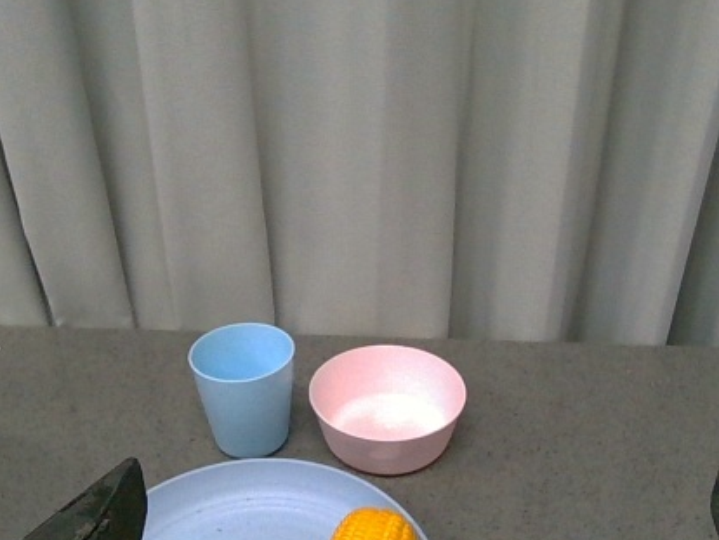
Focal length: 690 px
**For a robot that picked up the blue cup, which way would it carry it to reach the pink bowl at (x=386, y=400), left or right in the frame?**
right

**Is the width of the pink bowl at (x=386, y=400) larger than 5.2 centimeters? (yes/no)**
yes

